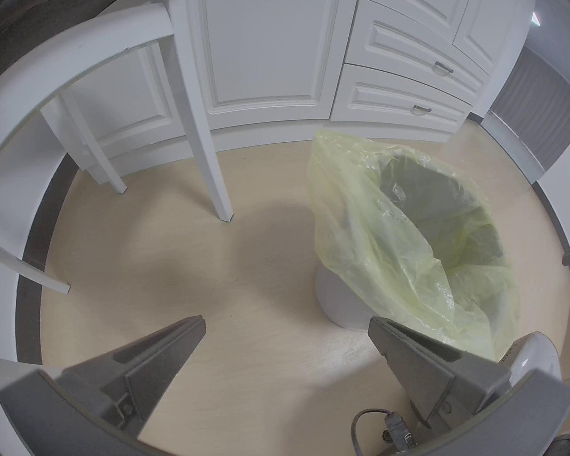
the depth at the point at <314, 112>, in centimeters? It's roughly 48.3 centimetres from the lens.
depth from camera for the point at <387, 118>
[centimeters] Its depth is about 54.4 centimetres.
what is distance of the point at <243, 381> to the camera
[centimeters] The depth is 24.7 centimetres.
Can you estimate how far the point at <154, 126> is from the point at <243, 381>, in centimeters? About 60.6 centimetres, straight-line.
